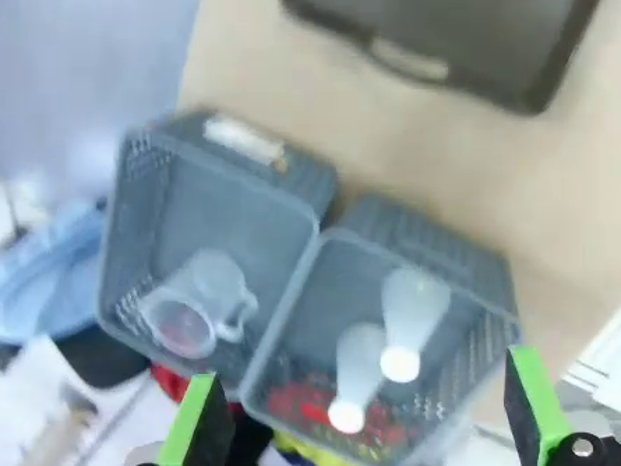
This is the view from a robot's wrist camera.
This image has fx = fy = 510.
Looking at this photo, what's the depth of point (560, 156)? ~48.7cm
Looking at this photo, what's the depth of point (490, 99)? ~45.9cm
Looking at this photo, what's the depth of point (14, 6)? ~165.3cm
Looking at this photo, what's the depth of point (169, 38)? ~154.1cm
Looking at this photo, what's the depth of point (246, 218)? ~63.3cm
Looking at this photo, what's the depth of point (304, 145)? ~57.1cm
